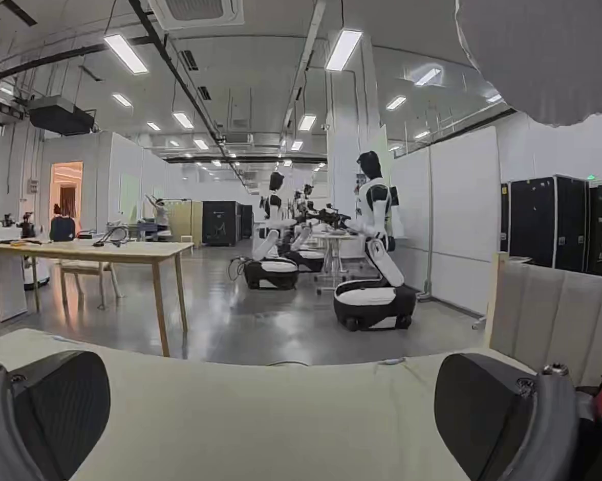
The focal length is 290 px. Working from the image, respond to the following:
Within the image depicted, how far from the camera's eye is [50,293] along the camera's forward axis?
2.64 m

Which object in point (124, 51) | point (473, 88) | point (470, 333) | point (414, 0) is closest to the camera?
point (470, 333)

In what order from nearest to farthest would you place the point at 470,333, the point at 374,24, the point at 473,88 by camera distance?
the point at 470,333, the point at 374,24, the point at 473,88

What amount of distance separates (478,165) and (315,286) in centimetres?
257.9

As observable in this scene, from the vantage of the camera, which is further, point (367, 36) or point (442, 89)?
point (442, 89)

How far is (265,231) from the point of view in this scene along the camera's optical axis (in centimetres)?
396.3

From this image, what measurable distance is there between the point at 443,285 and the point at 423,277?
0.35 m

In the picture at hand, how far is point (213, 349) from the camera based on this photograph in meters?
2.00

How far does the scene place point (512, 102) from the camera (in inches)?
38.45

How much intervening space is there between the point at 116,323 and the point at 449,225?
344.2cm

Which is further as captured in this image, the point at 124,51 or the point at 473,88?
the point at 473,88

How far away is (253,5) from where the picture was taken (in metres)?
4.32

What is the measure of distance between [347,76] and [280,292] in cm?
487.7

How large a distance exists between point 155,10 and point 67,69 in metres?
5.54

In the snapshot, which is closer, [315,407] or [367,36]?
[315,407]

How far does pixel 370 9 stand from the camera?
14.367 ft

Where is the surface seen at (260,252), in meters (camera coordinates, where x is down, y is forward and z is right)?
(0.165, 3.809, -0.529)

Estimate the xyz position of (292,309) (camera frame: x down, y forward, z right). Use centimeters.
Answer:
(73.4, 302.8, -8.2)

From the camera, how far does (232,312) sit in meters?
2.91

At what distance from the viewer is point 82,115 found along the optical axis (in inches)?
198.56

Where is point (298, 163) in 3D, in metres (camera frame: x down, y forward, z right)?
(-2.247, 8.248, -0.049)

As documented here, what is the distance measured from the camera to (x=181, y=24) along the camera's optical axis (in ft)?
8.40

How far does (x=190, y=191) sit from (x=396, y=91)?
6.61 m
